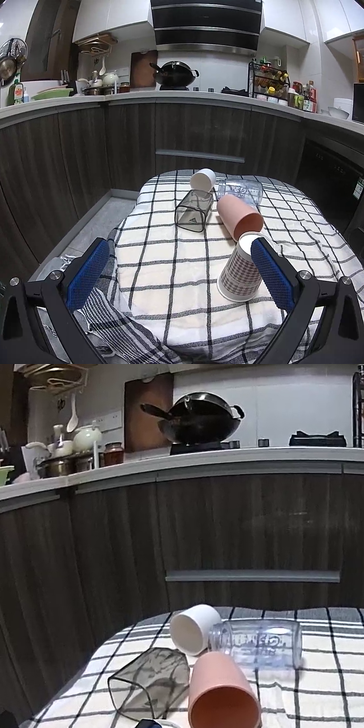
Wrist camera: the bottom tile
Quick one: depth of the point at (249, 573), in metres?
1.146 metres
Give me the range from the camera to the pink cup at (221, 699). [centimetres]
35.4 centimetres
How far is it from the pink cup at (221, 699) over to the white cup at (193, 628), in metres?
0.175 metres
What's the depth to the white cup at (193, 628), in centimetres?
52.3 centimetres
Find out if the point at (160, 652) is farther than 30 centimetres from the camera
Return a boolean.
True
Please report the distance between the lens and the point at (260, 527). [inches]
43.4 inches
